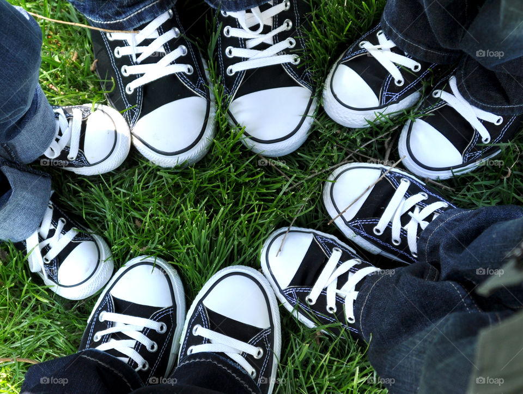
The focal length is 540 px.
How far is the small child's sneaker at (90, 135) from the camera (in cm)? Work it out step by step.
Opposite edges: (40, 157), (126, 157)
Real size parallel to the image plane ≈ 10.2 cm
Size in the image = 126 − 40 = 86 px
Depth = focal length × real size / size in the image = 540 × 10.2 / 86 = 64.0 cm
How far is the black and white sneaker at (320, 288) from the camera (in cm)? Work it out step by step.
Opposite edges: (270, 235), (380, 270)
Real size parallel to the image plane ≈ 13.7 cm
Size in the image = √((380 − 270)² + (270 − 235)²) = 115 px
Depth = focal length × real size / size in the image = 540 × 13.7 / 115 = 64.3 cm
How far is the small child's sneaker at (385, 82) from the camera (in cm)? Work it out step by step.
Opposite edges: (395, 43), (336, 122)
Real size parallel to the image plane ≈ 11.3 cm
Size in the image = √((395 − 336)² + (122 − 43)²) = 99 px
Depth = focal length × real size / size in the image = 540 × 11.3 / 99 = 61.6 cm
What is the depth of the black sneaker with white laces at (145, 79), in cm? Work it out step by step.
Opposite edges: (150, 21), (188, 165)
Real size parallel to the image plane ≈ 17.2 cm
Size in the image = √((188 − 150)² + (165 − 21)²) = 149 px
Depth = focal length × real size / size in the image = 540 × 17.2 / 149 = 62.3 cm
